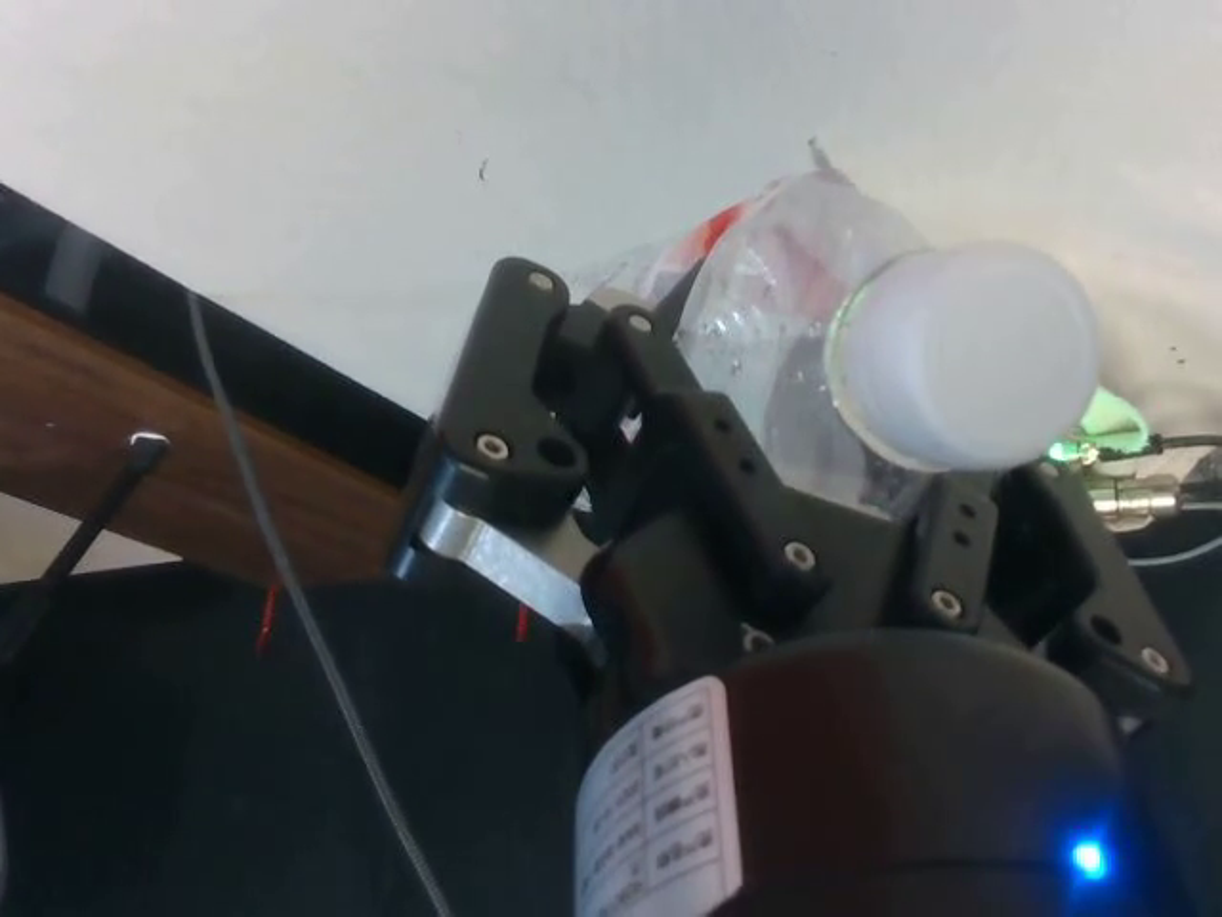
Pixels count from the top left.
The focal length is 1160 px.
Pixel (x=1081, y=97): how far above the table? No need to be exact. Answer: ~0 centimeters
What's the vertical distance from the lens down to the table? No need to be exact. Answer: ~31 centimeters
